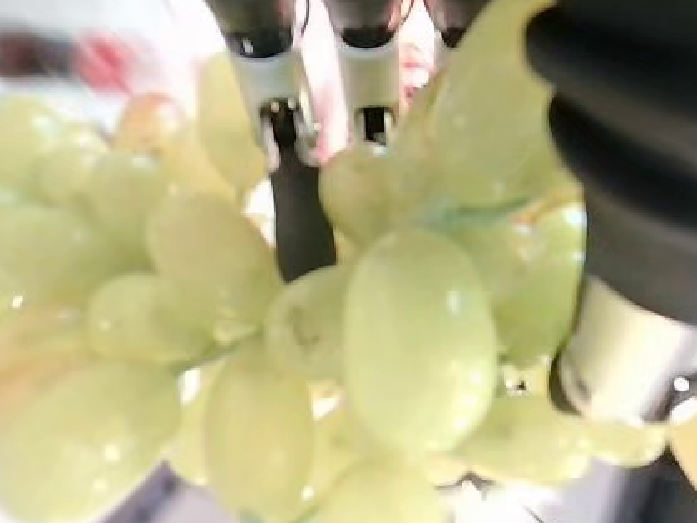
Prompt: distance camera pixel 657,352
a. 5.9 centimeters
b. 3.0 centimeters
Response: a.

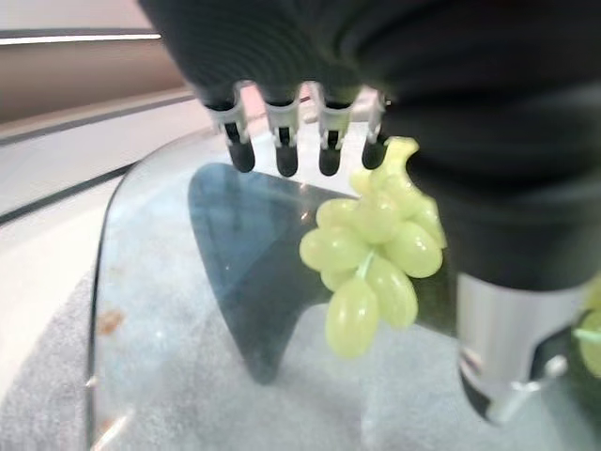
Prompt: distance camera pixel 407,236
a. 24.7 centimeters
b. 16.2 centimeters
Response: b.

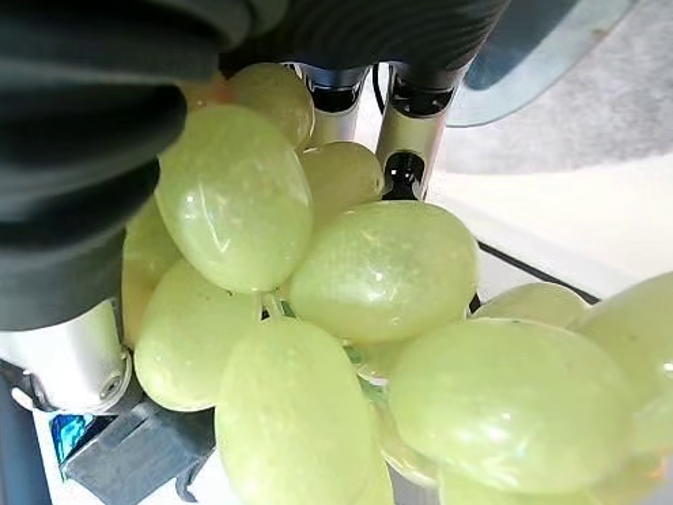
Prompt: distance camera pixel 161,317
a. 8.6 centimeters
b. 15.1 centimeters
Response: a.

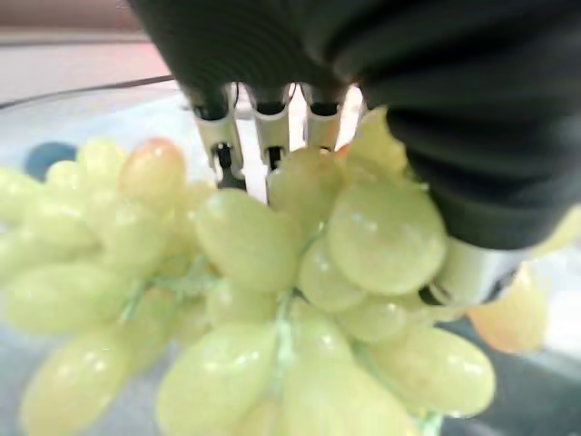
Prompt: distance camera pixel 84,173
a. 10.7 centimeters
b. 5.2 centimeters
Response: a.

